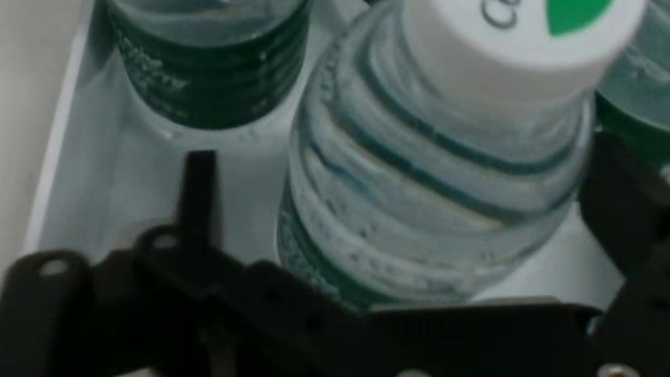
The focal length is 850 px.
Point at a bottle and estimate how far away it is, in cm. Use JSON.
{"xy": [443, 126], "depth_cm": 13.6}
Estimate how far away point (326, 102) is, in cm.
16.1
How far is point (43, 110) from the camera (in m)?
0.307
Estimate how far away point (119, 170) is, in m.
0.293
